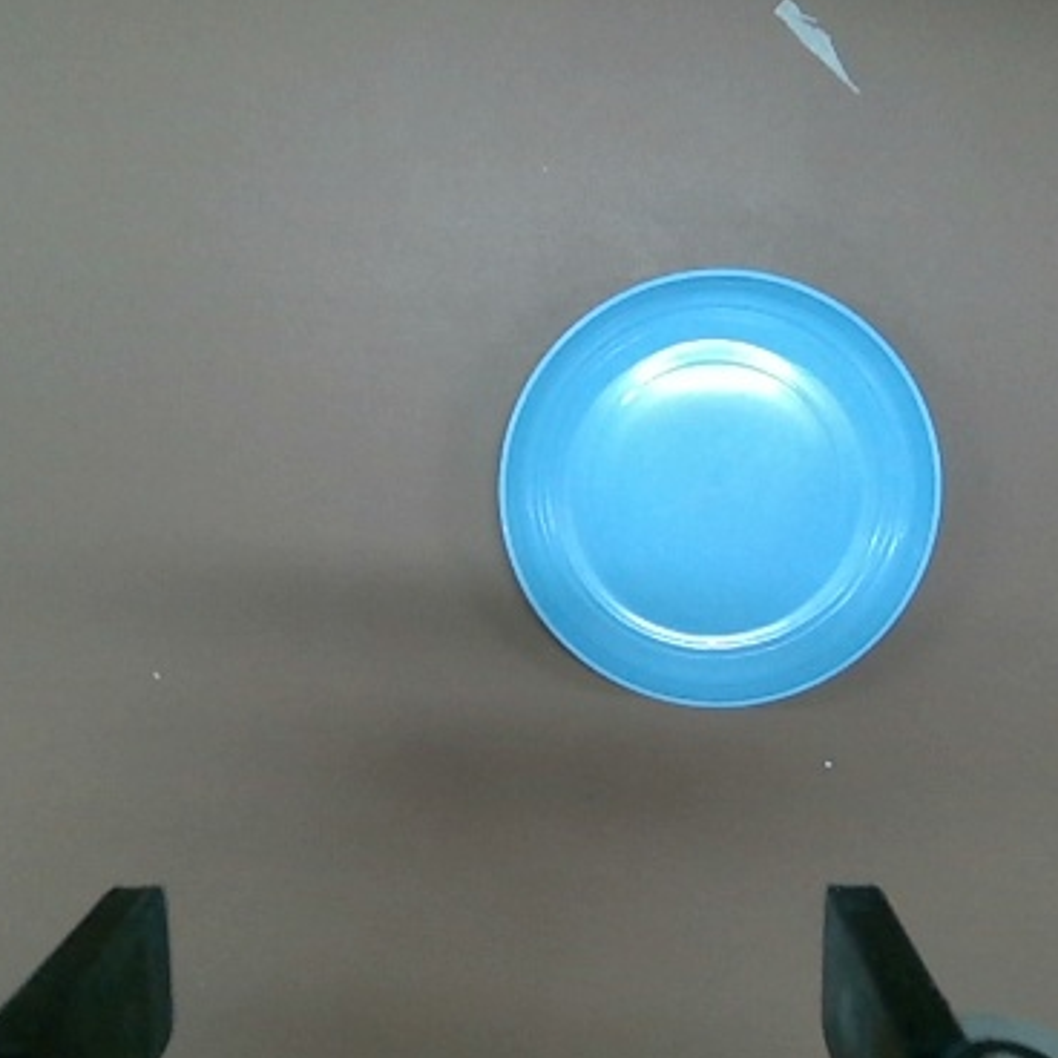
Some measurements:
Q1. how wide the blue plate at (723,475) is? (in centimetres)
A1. Something like 19.7 centimetres.

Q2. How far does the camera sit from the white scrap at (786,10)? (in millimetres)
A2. The depth is 505 millimetres.

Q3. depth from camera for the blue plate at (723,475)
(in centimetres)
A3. Its depth is about 51.8 centimetres.

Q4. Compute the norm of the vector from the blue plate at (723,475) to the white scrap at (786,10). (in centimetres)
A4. It comes to 21.4 centimetres.

